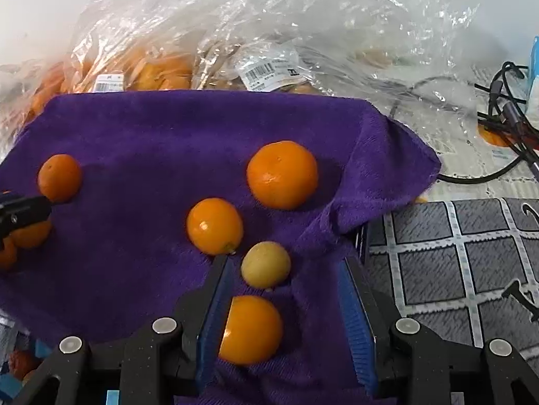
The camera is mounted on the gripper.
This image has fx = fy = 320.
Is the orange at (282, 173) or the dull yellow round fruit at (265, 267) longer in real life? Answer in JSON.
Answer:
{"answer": "orange"}
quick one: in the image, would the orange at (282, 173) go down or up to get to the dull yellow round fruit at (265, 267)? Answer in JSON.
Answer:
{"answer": "down"}
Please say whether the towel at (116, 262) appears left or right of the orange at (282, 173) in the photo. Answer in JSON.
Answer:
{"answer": "left"}
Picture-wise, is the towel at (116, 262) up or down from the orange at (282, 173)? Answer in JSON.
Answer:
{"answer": "down"}
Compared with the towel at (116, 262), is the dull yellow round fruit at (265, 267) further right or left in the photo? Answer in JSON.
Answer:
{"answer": "right"}
